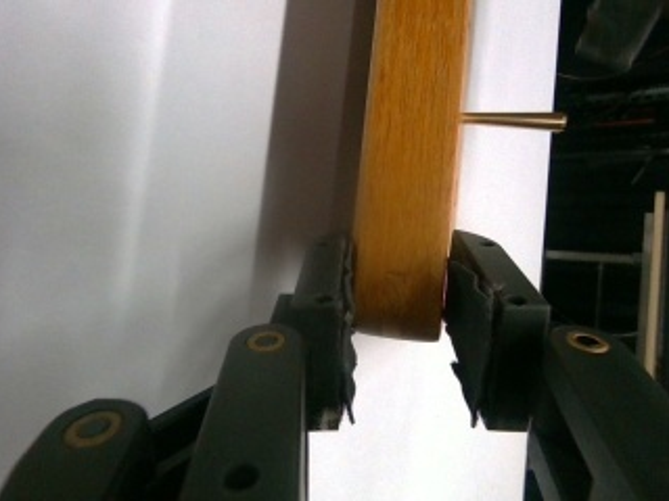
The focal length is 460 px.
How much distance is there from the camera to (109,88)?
96mm

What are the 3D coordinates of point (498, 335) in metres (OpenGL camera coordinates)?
(0.027, -0.014, -0.074)

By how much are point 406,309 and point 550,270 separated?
1844mm

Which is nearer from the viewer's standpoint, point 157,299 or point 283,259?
point 157,299

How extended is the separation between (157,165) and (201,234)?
0.79 inches

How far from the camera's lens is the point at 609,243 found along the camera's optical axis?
1614 mm

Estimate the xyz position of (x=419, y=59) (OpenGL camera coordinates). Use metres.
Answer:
(0.018, 0.041, -0.097)

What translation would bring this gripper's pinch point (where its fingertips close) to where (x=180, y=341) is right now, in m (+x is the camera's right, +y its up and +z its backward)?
(-0.052, -0.016, -0.001)

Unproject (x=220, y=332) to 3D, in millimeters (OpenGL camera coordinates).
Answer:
(-30, -22, -123)

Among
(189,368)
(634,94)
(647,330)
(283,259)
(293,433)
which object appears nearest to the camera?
(293,433)

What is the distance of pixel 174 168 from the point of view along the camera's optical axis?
109 millimetres

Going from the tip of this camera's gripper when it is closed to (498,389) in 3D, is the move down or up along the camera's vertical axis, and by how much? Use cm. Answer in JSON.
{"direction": "down", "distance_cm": 1.7}

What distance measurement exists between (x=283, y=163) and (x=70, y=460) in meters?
0.103

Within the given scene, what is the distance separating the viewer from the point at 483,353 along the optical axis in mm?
77

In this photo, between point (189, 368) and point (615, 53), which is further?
point (615, 53)

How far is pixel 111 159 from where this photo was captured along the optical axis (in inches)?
3.81

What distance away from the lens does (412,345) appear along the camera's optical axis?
22.3 centimetres

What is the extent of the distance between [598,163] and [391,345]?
5.786 ft

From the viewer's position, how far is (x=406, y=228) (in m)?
0.100

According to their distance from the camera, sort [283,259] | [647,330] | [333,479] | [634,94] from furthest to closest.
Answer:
[634,94] > [647,330] > [333,479] > [283,259]

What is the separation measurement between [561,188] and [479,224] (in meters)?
1.646

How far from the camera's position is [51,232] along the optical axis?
8.8 cm

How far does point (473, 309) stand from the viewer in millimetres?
84

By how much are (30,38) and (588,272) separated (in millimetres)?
1869

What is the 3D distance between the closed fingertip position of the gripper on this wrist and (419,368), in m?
0.133

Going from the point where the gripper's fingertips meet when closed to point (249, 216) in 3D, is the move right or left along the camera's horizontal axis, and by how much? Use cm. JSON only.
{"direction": "left", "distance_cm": 3.8}

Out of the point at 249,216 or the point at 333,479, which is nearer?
the point at 249,216
